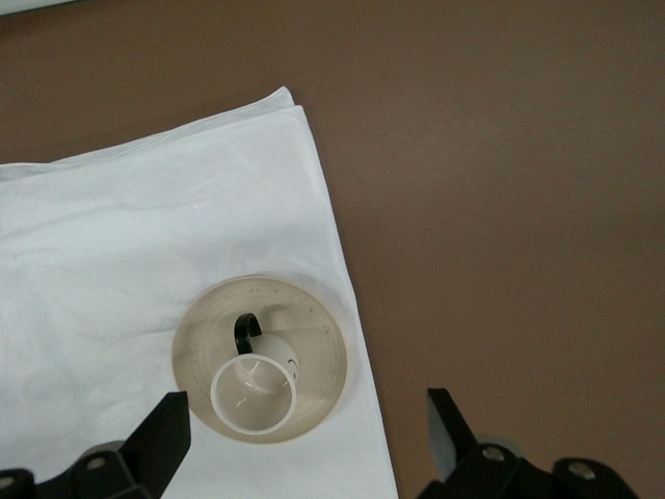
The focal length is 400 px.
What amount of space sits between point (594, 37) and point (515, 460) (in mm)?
555

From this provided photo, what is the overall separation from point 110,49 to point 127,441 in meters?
0.53

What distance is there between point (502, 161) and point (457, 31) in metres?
0.17

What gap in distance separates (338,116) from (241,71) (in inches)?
5.18

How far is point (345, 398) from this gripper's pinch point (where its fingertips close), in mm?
400

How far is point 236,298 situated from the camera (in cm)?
51.9

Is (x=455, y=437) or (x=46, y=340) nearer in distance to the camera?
(x=455, y=437)

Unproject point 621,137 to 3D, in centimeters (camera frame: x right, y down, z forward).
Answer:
(35.5, -14.0, 49.3)

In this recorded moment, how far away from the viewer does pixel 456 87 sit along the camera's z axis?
0.49 m

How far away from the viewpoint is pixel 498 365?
0.53m

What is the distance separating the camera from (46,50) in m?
0.50

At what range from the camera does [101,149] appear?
20.02 inches

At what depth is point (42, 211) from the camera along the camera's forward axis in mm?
517

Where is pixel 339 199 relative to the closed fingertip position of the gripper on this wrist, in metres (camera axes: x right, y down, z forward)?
(0.016, -0.126, 0.346)

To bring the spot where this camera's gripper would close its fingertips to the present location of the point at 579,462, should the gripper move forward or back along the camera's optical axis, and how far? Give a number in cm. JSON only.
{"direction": "back", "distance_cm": 6.5}

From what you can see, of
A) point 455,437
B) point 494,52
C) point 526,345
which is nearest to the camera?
point 455,437

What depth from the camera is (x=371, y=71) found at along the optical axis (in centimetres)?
49.0

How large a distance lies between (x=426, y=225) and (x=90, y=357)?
48.2cm

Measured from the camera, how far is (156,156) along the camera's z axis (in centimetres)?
50.7

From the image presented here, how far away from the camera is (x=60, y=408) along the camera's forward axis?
55.1cm

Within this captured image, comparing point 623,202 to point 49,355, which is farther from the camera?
point 49,355

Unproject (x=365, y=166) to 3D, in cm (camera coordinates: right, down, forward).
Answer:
(3.8, -10.6, 50.4)

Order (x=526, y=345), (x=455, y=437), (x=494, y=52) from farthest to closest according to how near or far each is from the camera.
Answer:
(x=526, y=345) → (x=494, y=52) → (x=455, y=437)

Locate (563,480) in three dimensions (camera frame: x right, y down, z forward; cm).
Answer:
(5.3, 5.4, 9.3)

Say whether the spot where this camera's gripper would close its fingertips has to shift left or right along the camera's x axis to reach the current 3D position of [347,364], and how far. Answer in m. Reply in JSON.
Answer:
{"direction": "right", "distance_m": 0.027}

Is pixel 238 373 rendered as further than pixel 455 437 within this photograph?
Yes

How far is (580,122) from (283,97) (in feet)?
1.21
